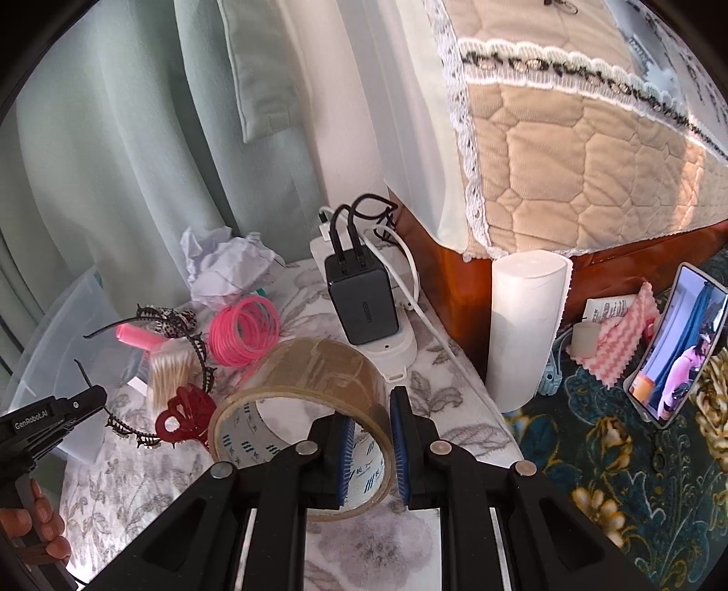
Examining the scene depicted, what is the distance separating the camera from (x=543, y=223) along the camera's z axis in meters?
0.17

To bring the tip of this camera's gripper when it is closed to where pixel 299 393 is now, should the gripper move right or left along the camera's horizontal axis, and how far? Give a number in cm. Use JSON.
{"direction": "left", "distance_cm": 2.4}

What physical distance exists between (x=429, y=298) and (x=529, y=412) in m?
0.16

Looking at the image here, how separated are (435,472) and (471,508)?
0.02 metres

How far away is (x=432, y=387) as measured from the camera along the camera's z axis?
214 millimetres

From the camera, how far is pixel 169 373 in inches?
9.55

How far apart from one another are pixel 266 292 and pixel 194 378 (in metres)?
0.17

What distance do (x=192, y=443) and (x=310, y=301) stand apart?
212 millimetres

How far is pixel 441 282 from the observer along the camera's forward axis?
224mm

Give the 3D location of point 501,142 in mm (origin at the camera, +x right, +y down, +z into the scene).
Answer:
(86, -114, 139)

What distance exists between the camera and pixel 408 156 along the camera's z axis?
0.19m

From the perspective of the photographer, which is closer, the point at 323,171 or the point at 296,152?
the point at 296,152

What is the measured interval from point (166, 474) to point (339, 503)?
0.26 m

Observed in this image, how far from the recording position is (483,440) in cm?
17.2

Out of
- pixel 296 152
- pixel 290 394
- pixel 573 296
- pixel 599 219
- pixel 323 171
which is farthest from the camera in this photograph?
pixel 323 171

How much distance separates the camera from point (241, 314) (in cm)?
25.4

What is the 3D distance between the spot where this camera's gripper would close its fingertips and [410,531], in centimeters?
10.0

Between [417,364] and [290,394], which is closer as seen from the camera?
[290,394]

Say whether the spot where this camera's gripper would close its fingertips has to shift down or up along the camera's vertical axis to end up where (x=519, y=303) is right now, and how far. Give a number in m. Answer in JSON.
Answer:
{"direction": "up", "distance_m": 0.048}

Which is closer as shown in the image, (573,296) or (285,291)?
(573,296)

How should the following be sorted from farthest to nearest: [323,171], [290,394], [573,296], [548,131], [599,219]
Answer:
1. [323,171]
2. [573,296]
3. [599,219]
4. [548,131]
5. [290,394]

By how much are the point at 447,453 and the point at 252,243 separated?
283 mm

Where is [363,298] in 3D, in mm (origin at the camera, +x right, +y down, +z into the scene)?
(-3, -15, 195)

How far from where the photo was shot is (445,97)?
12.6cm

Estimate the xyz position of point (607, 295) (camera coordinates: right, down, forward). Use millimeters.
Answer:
(301, -31, 257)

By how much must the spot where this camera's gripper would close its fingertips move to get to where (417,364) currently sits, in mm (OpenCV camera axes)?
(40, 1, 104)

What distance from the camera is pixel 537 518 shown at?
0.04m
